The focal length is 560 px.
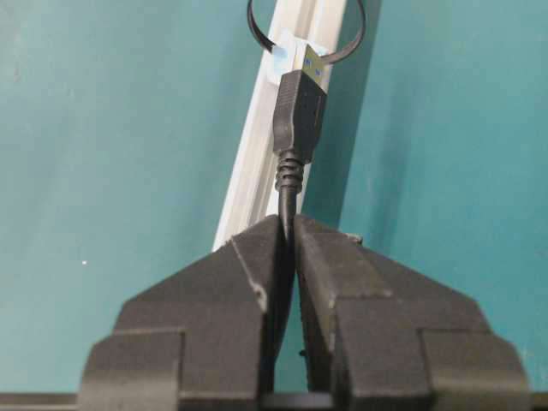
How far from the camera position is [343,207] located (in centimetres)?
25.2

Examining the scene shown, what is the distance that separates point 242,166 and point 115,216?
0.06 meters

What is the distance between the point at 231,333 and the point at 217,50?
8.20 inches

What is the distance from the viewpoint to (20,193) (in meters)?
0.23

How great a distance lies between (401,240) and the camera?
251 mm

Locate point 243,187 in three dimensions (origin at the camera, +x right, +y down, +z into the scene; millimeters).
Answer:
(-11, -11, 225)

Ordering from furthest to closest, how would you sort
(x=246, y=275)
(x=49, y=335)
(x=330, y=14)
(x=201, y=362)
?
1. (x=330, y=14)
2. (x=49, y=335)
3. (x=246, y=275)
4. (x=201, y=362)

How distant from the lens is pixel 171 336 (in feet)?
0.27

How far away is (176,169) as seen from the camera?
24.5cm

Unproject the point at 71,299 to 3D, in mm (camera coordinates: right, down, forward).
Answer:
(-80, 34, 223)

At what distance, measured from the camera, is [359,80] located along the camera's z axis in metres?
0.27

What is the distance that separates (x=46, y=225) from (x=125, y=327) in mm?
164

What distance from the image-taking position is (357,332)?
0.08m

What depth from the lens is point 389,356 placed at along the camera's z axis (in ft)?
0.26

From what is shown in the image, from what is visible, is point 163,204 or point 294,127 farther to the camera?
point 163,204

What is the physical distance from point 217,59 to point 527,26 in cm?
16.8

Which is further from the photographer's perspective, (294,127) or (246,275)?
(294,127)

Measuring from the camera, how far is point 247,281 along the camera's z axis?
0.10 m

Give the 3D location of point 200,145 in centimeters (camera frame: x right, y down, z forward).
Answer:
(-3.1, -3.1, 25.1)

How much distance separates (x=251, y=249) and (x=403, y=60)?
19.4 centimetres

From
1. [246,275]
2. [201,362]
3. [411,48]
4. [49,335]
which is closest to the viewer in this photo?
[201,362]

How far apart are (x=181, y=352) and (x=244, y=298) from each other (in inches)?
0.74

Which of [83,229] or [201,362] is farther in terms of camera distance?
[83,229]
